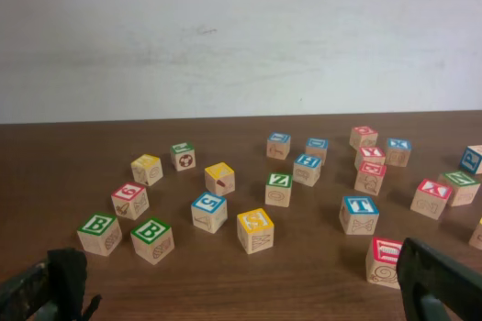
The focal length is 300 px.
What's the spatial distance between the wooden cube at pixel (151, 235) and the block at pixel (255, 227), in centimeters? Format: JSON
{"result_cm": 10.3}
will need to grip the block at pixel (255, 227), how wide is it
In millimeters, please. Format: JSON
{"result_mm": 41}
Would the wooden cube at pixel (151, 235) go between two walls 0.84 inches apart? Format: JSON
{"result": false}
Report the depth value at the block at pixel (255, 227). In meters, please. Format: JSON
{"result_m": 0.300}
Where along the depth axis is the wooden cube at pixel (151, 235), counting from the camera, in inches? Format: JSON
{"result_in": 11.6}
